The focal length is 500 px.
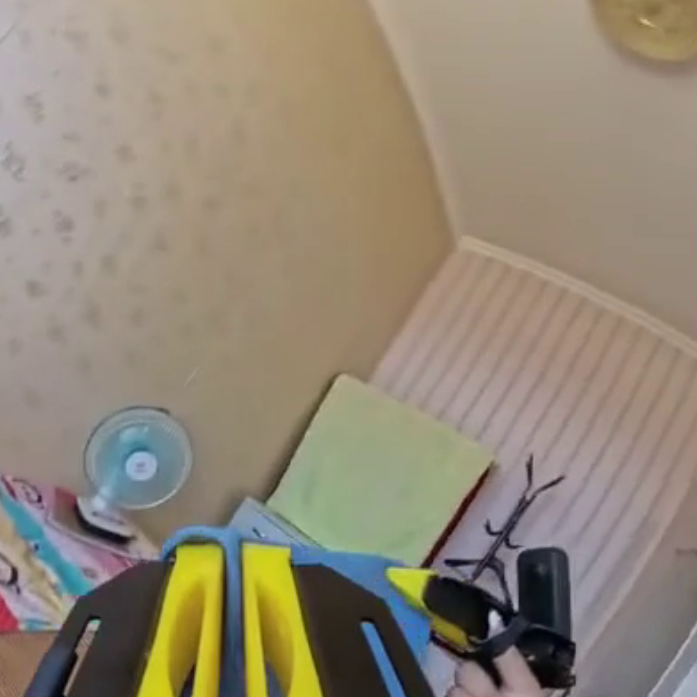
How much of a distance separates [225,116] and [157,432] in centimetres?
114.5

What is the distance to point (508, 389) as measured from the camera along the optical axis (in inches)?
111.29

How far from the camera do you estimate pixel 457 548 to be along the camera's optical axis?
8.312 ft

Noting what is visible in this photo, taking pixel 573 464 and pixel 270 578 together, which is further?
pixel 573 464

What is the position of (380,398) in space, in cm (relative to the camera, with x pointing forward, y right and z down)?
(273.0, 17.1, 25.9)

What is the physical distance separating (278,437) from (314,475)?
0.285 m

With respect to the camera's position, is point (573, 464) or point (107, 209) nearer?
point (107, 209)

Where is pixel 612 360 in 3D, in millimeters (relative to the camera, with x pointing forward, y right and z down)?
(2805, 1508, -35)

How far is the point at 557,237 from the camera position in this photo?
2.859 metres

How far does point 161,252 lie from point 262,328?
2.155 feet

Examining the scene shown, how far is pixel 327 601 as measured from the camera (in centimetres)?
9.3

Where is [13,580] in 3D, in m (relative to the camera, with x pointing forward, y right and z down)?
(0.886, -0.770, 0.480)

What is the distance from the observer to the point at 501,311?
3.063 m

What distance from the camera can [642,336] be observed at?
2.847 m

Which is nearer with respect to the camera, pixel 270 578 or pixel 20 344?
pixel 270 578

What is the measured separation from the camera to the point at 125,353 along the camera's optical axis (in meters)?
1.708

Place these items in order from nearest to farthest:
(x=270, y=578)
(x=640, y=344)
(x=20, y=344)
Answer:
(x=270, y=578) < (x=20, y=344) < (x=640, y=344)

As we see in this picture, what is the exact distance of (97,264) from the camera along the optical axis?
1524 millimetres

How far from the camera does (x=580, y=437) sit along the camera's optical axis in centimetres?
261.8

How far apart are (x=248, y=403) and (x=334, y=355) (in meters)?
0.589

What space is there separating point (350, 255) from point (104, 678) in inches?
100.12

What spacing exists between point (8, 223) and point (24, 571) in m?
0.977

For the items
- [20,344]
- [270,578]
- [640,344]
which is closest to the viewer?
[270,578]
